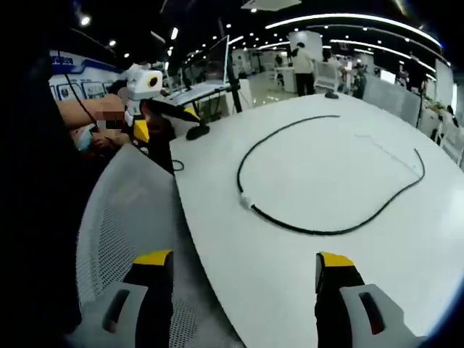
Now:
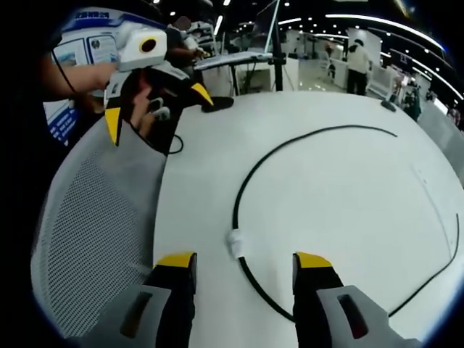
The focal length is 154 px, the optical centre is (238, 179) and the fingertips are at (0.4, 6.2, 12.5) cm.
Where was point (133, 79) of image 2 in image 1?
[140, 107]
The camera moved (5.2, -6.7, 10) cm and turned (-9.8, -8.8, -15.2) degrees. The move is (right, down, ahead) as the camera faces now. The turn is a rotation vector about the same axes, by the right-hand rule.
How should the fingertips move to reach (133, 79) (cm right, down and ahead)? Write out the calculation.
Same point in image 1: (140, 107)
Lens distortion: too large to triangulate
Estimated depth ≈ 15.3 cm
Right of the camera ≈ -15.8 cm
Down from the camera ≈ -15.2 cm
From the fingertips = (right, down, depth) − fingertips = (-15.8, -15.2, 15.3) − (0.4, 6.2, 12.5) = (-16.2, -21.4, 2.8) cm
Would the fingertips close on that exact spot? no
